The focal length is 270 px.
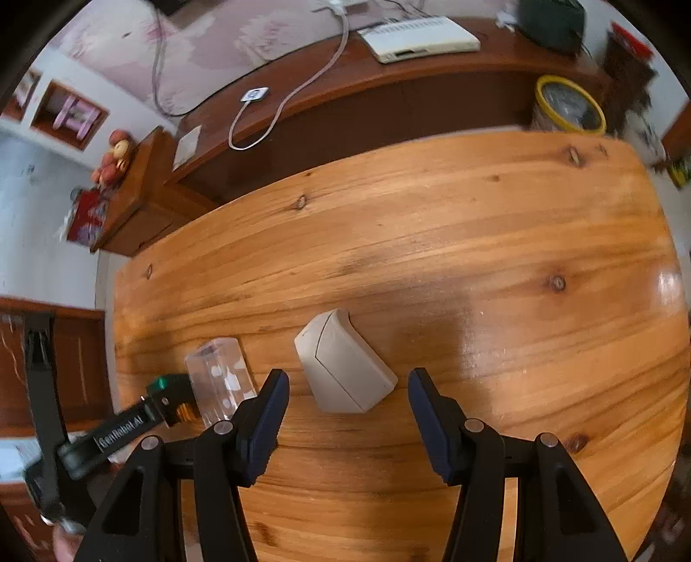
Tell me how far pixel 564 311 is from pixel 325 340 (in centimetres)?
14.7

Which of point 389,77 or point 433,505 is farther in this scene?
point 389,77

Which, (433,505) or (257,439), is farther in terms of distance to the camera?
(433,505)

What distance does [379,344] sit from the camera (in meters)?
0.158

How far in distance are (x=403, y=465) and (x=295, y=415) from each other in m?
0.079

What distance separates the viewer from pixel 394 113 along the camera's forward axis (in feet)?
2.186

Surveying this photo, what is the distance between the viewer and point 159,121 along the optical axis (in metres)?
0.666

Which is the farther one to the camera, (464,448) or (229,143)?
(229,143)

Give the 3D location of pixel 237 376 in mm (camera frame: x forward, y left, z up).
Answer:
(169, 77, -49)

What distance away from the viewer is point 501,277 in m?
0.141

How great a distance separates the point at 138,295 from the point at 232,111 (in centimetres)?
76.9

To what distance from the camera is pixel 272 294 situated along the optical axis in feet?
0.598

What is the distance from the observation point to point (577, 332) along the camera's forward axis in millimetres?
122

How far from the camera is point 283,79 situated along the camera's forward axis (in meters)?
0.604

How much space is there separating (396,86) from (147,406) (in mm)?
835

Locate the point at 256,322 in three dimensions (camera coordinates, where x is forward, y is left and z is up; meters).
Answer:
(0.184, 0.067, -0.012)

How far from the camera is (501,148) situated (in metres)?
0.146

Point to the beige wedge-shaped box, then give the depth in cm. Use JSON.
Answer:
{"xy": [345, 367], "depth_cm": 13.8}
